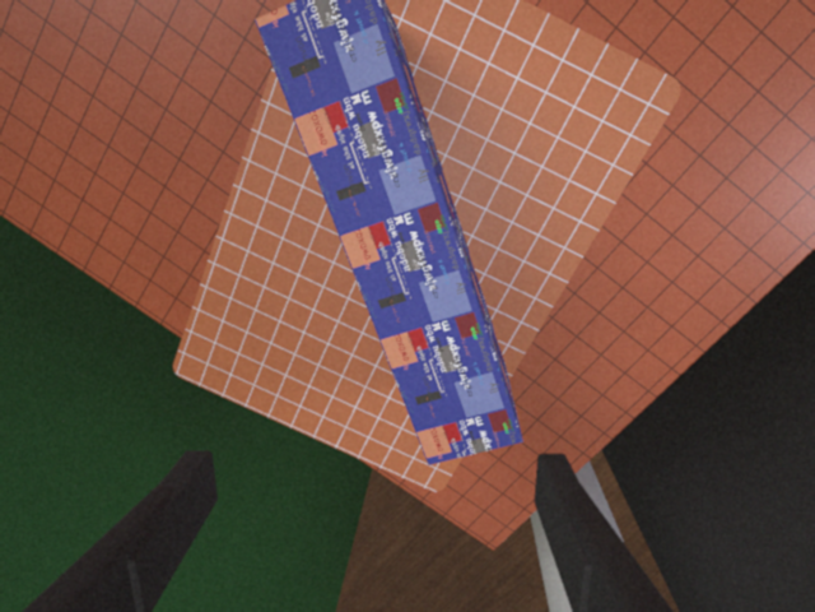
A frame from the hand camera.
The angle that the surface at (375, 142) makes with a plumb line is 90°.
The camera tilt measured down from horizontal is 71°.
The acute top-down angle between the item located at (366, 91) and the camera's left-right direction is 70°.
